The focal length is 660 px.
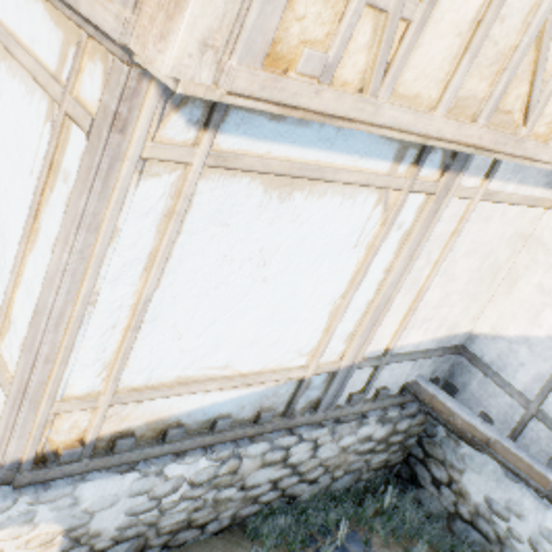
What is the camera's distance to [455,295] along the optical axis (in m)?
6.69

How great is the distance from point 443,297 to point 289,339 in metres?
1.92

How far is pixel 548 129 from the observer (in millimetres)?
4645

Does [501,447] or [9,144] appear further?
[501,447]

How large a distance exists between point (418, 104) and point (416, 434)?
4.80 m

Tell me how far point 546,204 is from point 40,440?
16.6ft

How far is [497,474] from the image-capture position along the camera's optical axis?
7.06 metres

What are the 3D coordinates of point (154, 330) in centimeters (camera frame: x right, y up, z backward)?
(-81, -35, -431)

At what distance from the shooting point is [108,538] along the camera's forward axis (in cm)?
503

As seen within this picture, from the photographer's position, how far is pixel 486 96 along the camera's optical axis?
156 inches

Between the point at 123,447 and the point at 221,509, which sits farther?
the point at 221,509

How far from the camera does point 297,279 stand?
4943 millimetres

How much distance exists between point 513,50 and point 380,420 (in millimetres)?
4117

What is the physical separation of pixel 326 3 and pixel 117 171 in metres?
1.35

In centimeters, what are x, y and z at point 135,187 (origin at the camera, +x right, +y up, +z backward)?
(-77, 49, -352)

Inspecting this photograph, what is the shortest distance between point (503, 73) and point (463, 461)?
459 cm

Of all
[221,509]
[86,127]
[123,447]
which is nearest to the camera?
[86,127]

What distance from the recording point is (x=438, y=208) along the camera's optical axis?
5.48m

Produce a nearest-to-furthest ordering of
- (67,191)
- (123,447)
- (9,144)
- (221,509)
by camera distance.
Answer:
(67,191) < (9,144) < (123,447) < (221,509)

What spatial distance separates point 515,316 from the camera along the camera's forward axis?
7.05 meters

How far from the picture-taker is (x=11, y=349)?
411cm

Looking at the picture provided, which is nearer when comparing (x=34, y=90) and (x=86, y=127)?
(x=86, y=127)

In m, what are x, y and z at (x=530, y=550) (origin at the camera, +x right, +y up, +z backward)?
(2.37, -2.57, -6.82)
